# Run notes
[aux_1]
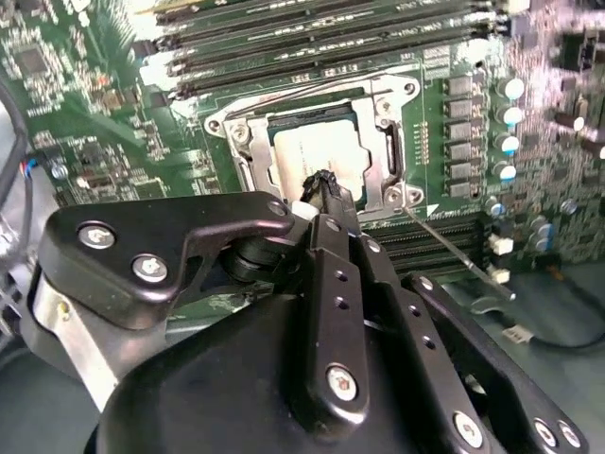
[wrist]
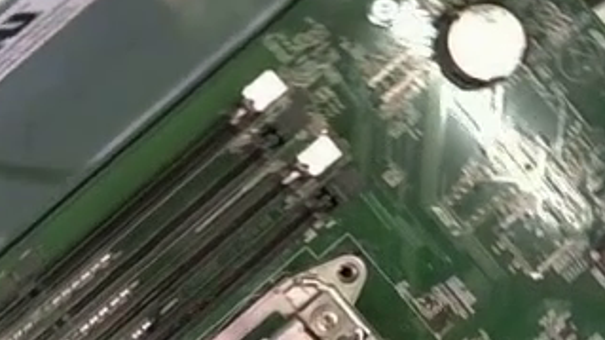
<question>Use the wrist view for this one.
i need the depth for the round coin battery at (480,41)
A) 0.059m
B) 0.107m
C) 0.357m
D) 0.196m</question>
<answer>D</answer>
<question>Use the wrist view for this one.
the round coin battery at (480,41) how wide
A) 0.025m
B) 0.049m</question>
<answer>A</answer>
